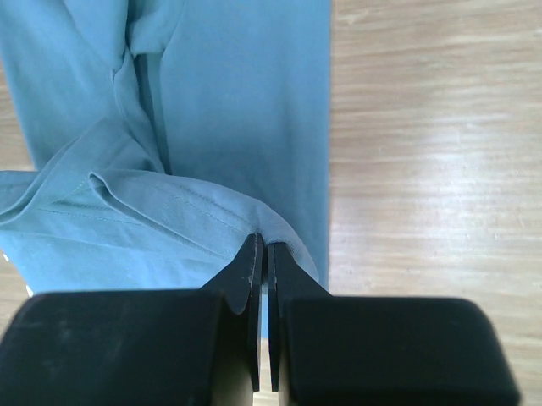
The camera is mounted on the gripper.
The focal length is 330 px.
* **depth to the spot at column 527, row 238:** 21.2 cm
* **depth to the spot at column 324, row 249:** 24.5 cm
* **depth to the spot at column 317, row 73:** 21.0 cm
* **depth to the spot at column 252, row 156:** 23.2 cm
